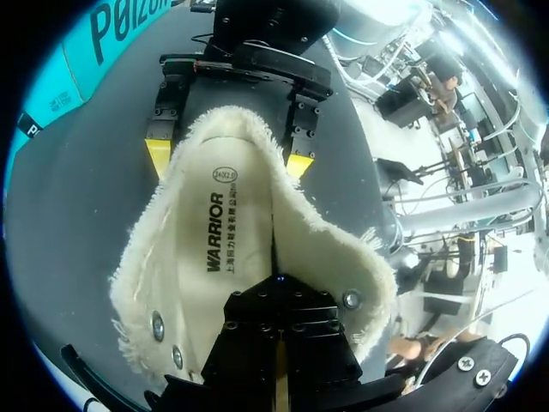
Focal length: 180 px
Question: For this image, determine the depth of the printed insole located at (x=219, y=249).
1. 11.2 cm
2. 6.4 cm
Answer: 1

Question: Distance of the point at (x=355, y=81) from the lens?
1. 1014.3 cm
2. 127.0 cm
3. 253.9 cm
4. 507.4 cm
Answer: 2

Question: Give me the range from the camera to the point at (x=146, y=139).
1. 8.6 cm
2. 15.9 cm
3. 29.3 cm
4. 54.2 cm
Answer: 1

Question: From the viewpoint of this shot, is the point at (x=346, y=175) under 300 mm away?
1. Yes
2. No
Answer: 1

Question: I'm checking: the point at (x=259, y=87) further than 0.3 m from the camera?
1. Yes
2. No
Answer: 2

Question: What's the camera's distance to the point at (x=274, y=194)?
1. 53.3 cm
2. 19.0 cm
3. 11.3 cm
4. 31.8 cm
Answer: 3

